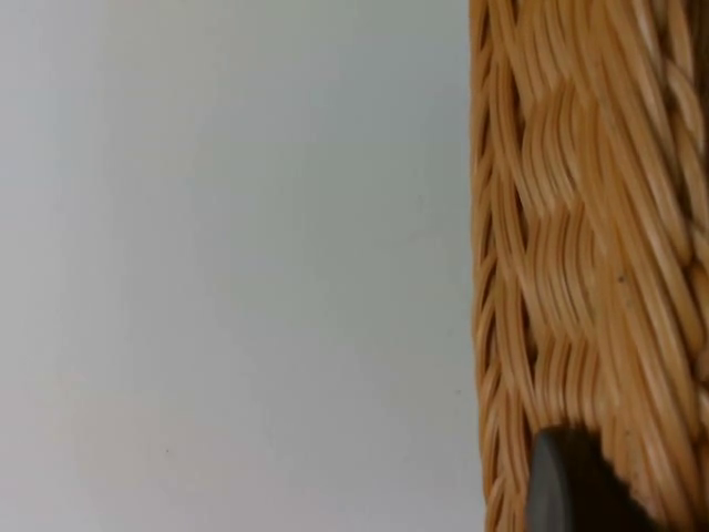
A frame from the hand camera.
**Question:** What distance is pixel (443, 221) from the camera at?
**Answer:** About 0.295 m

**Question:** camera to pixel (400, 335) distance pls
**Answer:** About 0.282 m

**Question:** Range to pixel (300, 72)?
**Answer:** About 0.290 m

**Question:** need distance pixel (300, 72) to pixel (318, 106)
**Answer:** About 0.016 m

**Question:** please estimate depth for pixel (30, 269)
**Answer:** About 0.254 m

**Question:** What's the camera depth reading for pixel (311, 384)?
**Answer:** About 0.271 m

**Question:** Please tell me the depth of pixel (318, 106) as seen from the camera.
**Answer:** About 0.290 m

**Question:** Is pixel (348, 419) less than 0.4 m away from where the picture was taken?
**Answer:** Yes

